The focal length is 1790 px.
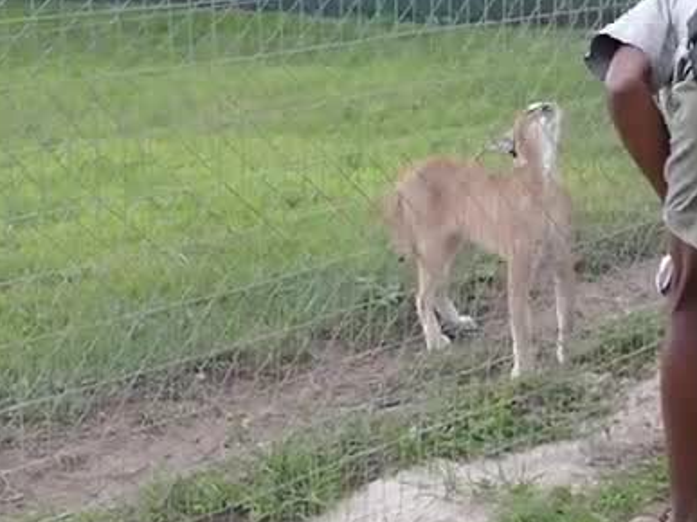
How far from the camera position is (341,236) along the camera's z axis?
5.20 metres

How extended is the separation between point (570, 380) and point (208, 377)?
39.5 inches

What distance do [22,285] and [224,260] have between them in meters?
0.80

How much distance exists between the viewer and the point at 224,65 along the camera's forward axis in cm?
382

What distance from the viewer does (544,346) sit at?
537 centimetres

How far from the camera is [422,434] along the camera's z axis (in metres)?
4.50

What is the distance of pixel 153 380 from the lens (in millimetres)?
4725

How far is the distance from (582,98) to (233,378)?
4.81ft

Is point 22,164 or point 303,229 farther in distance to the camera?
point 303,229

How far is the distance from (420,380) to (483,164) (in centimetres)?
70

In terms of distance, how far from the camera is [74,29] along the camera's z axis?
3425 mm

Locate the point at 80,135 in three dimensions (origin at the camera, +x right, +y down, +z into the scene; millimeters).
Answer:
(-568, -266, 3783)

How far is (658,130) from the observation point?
348 centimetres

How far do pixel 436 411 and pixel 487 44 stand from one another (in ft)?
3.11

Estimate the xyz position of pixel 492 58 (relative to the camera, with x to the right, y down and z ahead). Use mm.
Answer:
(374, -526, 4617)

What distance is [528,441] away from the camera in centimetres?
457

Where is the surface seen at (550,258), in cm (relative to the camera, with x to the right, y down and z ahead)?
(58, -1, 516)

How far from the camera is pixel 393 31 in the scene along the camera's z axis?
405cm

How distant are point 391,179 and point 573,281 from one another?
0.79 metres
